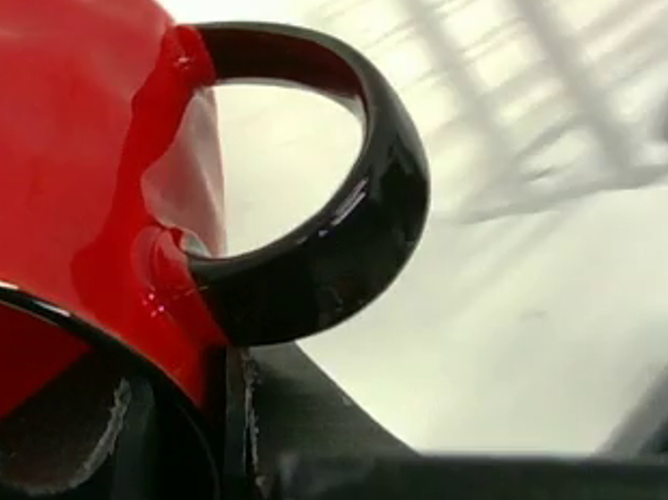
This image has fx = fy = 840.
measured depth of the point at [662, 110] ... 497 millimeters
the point at [130, 130] depth from viewpoint ... 106 millimeters
far object the point at [391, 332] vs the point at [14, 270] ... the point at [391, 332]
